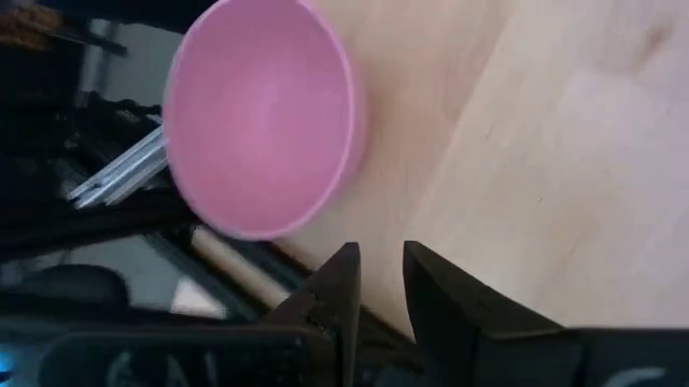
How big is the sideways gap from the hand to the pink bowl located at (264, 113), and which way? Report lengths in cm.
7.5 cm left
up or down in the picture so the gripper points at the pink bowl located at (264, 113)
Up
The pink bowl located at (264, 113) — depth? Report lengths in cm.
26.7 cm
